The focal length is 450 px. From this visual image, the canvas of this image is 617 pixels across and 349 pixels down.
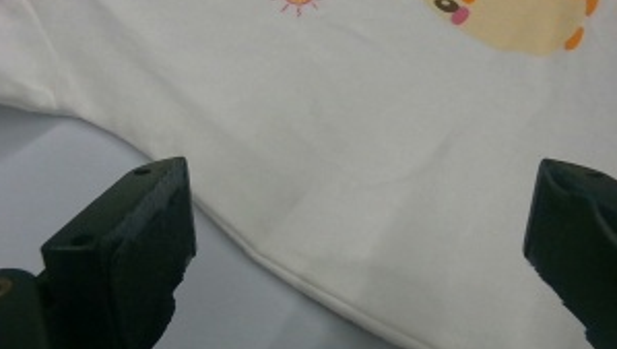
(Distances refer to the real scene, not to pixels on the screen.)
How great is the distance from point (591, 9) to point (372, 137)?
159 mm

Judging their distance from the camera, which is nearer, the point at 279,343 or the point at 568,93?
the point at 279,343

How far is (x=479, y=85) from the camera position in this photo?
20.1cm

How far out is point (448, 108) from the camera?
19.1cm

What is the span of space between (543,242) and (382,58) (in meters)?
0.132

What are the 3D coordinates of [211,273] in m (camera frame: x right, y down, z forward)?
(-0.031, 0.032, 0.144)

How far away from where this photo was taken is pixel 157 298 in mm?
83

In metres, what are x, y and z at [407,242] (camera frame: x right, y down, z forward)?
(0.034, 0.024, 0.152)

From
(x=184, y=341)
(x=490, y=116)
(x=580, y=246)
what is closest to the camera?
(x=580, y=246)

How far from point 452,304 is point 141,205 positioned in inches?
4.05

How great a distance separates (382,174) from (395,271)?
0.129 ft

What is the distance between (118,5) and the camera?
8.15 inches

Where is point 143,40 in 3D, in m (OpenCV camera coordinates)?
(-0.070, -0.056, 0.196)

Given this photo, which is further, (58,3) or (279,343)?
(58,3)

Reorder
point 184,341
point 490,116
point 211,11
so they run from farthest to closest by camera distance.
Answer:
point 211,11 → point 490,116 → point 184,341

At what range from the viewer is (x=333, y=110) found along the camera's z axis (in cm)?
18.5

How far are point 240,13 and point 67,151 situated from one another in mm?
99

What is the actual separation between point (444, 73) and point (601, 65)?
0.273 ft

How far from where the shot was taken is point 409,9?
0.749 ft

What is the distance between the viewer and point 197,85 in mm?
186

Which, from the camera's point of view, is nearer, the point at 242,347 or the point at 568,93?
the point at 242,347

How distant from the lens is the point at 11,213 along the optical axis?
0.151 m

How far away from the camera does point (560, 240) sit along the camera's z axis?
0.088m
